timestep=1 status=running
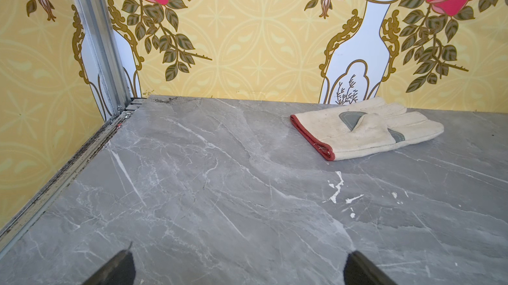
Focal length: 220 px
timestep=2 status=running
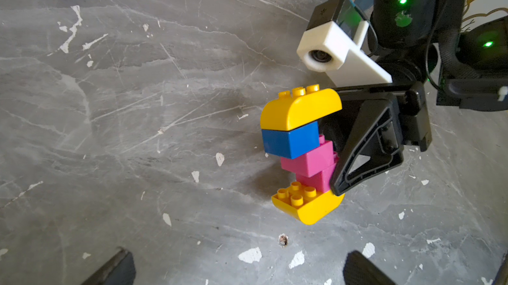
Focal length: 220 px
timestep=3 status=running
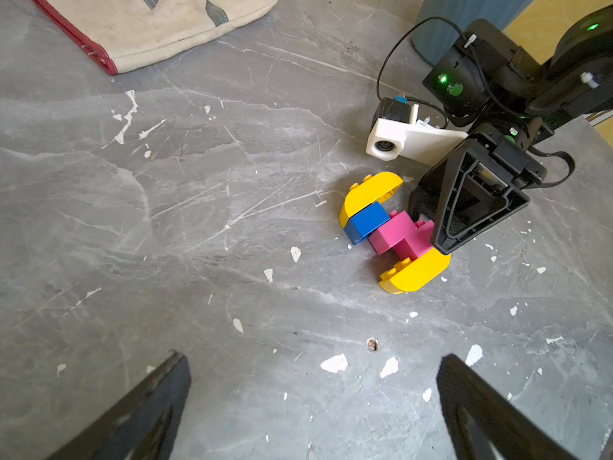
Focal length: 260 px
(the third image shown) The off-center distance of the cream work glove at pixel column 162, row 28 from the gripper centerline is 158 mm to the left.
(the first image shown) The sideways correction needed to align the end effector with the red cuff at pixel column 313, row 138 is 131 mm to the right.
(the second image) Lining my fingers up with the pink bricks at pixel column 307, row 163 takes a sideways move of 56 mm to the right.
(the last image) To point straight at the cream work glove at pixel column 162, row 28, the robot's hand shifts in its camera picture up.
